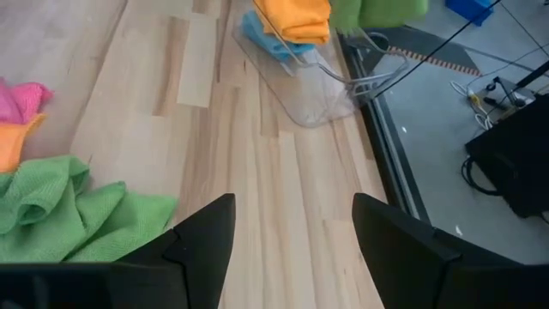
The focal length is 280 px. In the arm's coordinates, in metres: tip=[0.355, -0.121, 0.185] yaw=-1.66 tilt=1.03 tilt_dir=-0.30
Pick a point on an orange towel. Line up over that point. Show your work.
Orange towel: at (14, 132)
Spot straight below the gripper: (213, 292)
Offset right in the picture ≈ -0.181 m
Offset up in the picture ≈ 0.092 m
Picture right, in the arm's axes = (cos(yaw), sin(yaw)) = (cos(-1.66), sin(-1.66)) = (-0.089, -0.996)
Picture up, in the arm's axes = (-sin(yaw), cos(yaw)) = (0.996, -0.089)
Move = offset right × picture right + offset up × picture up = -0.181 × (-0.089, -0.996) + 0.092 × (0.996, -0.089) = (0.108, 0.172) m
Target = tip + move = (0.355, -0.121) + (0.108, 0.172) = (0.463, 0.051) m
Distance to move = √(0.108² + 0.172²) = 0.203 m
Already lined up (within 0.02 m)? 0.203 ≥ 0.02, so no
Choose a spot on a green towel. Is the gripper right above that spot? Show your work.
Green towel: at (63, 223)
Spot straight below the gripper: (213, 292)
Offset right in the picture ≈ -0.125 m
Offset up in the picture ≈ 0.031 m
Picture right, in the arm's axes = (cos(yaw), sin(yaw)) = (cos(-1.66), sin(-1.66)) = (-0.089, -0.996)
Picture up, in the arm's axes = (-sin(yaw), cos(yaw)) = (0.996, -0.089)
Move = offset right × picture right + offset up × picture up = -0.125 × (-0.089, -0.996) + 0.031 × (0.996, -0.089) = (0.042, 0.122) m
Target = tip + move = (0.355, -0.121) + (0.042, 0.122) = (0.397, 0.001) m
Distance to move = √(0.042² + 0.122²) = 0.129 m
Lined up (within 0.02 m)? 0.129 ≥ 0.02, so no
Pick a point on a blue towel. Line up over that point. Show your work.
Blue towel: at (268, 41)
Spot straight below the gripper: (213, 292)
Offset right in the picture ≈ 0.030 m
Offset up in the picture ≈ 0.355 m
Picture right, in the arm's axes = (cos(yaw), sin(yaw)) = (cos(-1.66), sin(-1.66)) = (-0.089, -0.996)
Picture up, in the arm's axes = (-sin(yaw), cos(yaw)) = (0.996, -0.089)
Move = offset right × picture right + offset up × picture up = 0.030 × (-0.089, -0.996) + 0.355 × (0.996, -0.089) = (0.351, -0.061) m
Target = tip + move = (0.355, -0.121) + (0.351, -0.061) = (0.706, -0.182) m
Distance to move = √(0.351² + (-0.061)²) = 0.356 m
Already lined up (within 0.02 m)? 0.356 ≥ 0.02, so no
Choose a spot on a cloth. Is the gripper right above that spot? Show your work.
Cloth: at (298, 17)
Spot straight below the gripper: (213, 292)
Offset right in the picture ≈ 0.056 m
Offset up in the picture ≈ 0.345 m
Picture right, in the arm's axes = (cos(yaw), sin(yaw)) = (cos(-1.66), sin(-1.66)) = (-0.089, -0.996)
Picture up, in the arm's axes = (-sin(yaw), cos(yaw)) = (0.996, -0.089)
Move = offset right × picture right + offset up × picture up = 0.056 × (-0.089, -0.996) + 0.345 × (0.996, -0.089) = (0.339, -0.086) m
Target = tip + move = (0.355, -0.121) + (0.339, -0.086) = (0.694, -0.207) m
Distance to move = √(0.339² + (-0.086)²) = 0.350 m
Lined up (within 0.02 m)? 0.350 ≥ 0.02, so no
